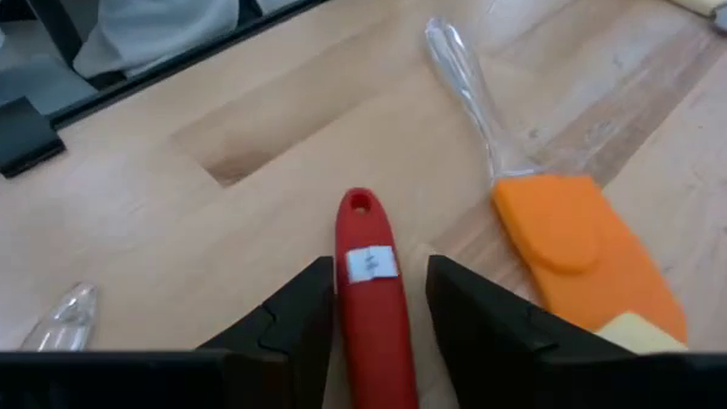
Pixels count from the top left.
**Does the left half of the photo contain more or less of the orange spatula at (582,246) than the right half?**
less

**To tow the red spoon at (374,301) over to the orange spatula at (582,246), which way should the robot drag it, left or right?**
right

